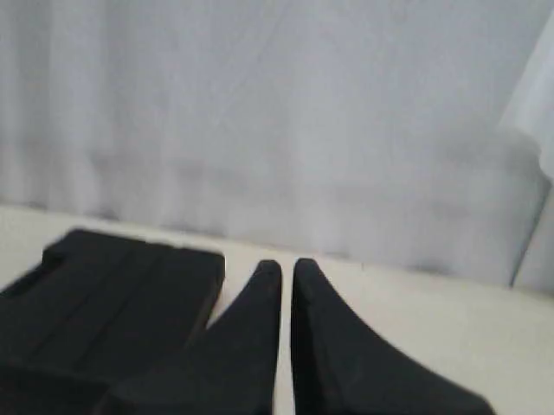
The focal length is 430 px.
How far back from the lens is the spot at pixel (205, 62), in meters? 0.62 meters
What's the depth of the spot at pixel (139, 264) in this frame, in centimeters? 49 centimeters
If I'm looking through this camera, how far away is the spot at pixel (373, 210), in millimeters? 657 millimeters
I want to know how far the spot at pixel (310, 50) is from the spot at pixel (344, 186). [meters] 0.20 meters
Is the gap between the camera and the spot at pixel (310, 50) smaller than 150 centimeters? yes
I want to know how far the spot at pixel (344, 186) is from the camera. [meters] 0.65 meters
